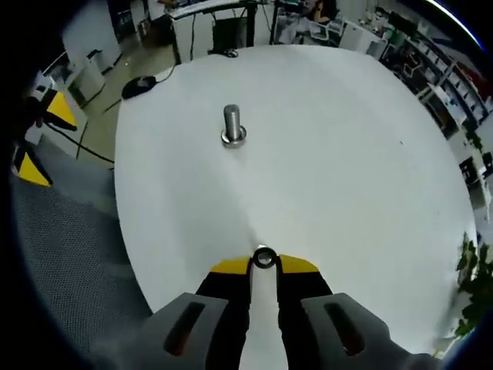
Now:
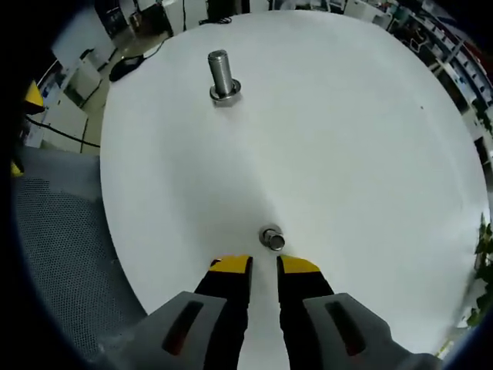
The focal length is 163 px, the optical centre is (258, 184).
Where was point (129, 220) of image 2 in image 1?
[146, 236]
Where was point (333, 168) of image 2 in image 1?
[315, 203]
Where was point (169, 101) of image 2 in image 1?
[182, 134]
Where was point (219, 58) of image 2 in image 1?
[233, 114]
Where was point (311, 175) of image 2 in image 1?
[298, 209]
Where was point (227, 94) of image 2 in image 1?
[235, 139]
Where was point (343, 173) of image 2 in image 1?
[323, 207]
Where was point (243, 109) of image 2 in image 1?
[248, 151]
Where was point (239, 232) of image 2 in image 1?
[242, 250]
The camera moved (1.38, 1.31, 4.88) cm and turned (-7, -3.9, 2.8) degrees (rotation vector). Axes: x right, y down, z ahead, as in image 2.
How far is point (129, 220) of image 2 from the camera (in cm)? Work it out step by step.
In image 1: (146, 236)
Lens distortion: too large to triangulate
Depth ≈ 14.2 cm
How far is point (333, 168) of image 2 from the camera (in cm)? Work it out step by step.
In image 1: (315, 203)
Lens distortion: too large to triangulate
Depth ≈ 15.3 cm
